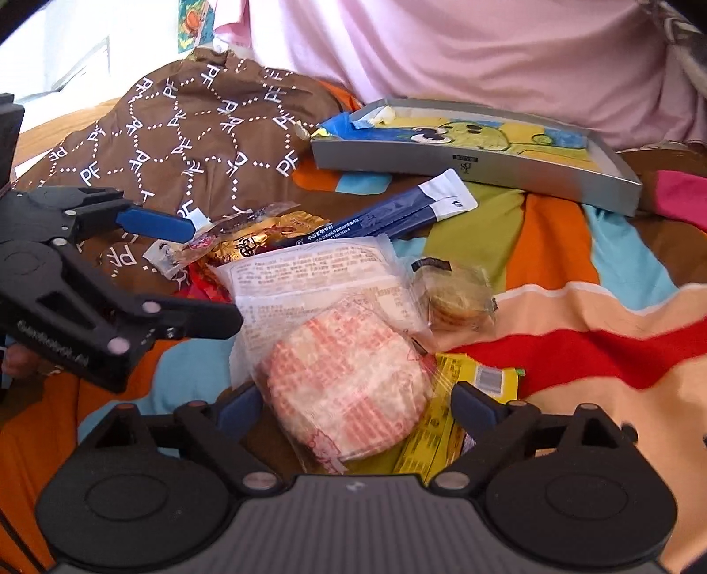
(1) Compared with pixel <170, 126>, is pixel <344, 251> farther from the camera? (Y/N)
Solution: N
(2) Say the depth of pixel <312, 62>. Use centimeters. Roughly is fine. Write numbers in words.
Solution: forty-six centimetres
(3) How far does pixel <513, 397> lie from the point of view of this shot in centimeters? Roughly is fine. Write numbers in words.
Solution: sixteen centimetres
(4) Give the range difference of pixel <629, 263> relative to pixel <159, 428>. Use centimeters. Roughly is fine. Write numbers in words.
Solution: thirteen centimetres
